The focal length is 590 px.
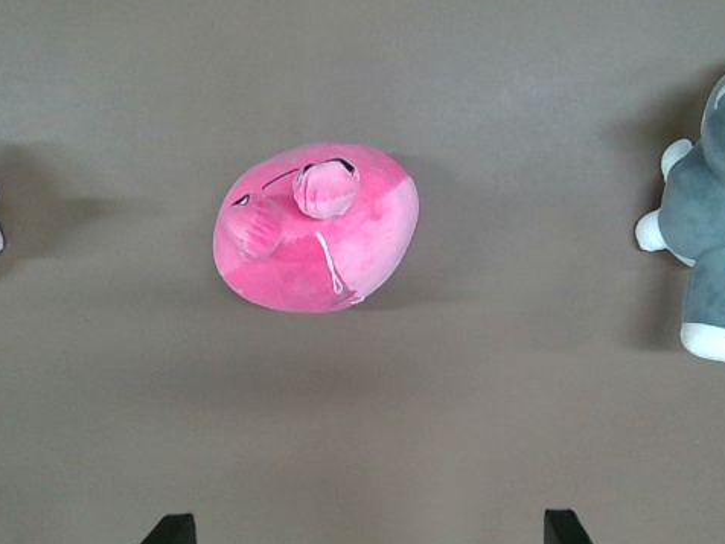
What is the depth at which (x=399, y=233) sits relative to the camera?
52.4 cm

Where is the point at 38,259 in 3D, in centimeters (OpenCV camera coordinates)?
(-34.8, -1.2, 66.4)

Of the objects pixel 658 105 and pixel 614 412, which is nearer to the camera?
pixel 658 105

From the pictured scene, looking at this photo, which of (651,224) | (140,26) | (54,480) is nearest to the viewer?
(651,224)

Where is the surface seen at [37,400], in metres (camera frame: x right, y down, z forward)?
(-0.369, 0.147, 0.691)

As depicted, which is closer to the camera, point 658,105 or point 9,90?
point 658,105

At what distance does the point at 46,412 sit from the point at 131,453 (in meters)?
0.11

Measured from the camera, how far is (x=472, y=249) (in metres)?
0.61

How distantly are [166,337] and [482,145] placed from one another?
0.40 m

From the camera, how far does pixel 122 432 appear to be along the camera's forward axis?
0.69 metres

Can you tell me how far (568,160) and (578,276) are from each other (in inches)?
4.66

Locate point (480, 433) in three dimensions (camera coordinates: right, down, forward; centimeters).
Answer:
(13.1, 17.9, 63.7)

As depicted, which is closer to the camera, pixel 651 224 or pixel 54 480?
pixel 651 224

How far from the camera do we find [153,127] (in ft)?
2.06

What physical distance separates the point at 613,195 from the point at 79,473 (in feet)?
2.21

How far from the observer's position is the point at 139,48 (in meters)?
0.62

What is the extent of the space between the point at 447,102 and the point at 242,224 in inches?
10.59

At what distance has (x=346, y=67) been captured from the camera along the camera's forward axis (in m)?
0.59

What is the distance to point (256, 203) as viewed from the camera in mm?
442

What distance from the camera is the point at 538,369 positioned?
2.028 ft

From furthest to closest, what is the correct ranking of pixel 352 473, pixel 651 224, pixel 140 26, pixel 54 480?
pixel 54 480 → pixel 352 473 → pixel 140 26 → pixel 651 224

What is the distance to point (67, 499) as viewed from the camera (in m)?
0.71

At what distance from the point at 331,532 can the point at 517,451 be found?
23.7 cm
